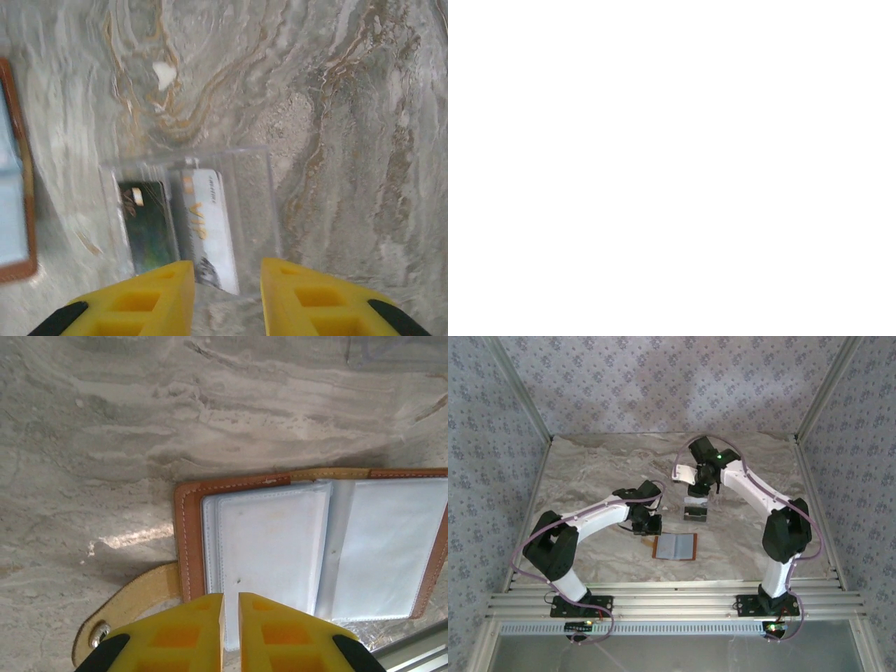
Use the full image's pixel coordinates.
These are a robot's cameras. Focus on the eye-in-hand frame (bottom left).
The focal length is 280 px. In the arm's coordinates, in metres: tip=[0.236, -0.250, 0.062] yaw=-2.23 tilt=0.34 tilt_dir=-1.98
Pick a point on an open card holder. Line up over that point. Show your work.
Open card holder: at (266, 539)
Going straight down, the gripper lands at: (202, 548)
Gap right in the image ≈ 0.030 m
Gap up in the image ≈ 0.003 m
Image right, in the arm's axes = (cos(yaw), sin(yaw)) = (cos(-2.23), sin(-2.23)) = (-0.612, -0.790)
Image up, in the arm's axes = (-sin(yaw), cos(yaw)) = (0.790, -0.612)
Move = gap right · image right + gap up · image up = 0.030 · (-0.612, -0.790) + 0.003 · (0.790, -0.612) = (-0.016, -0.026) m
Goal = tip + move = (0.236, -0.250) + (-0.016, -0.026) = (0.220, -0.276) m
Distance to move = √((-0.016)² + (-0.026)²) = 0.031 m
Lined up already (within 0.02 m)? 0.031 ≥ 0.02, so no
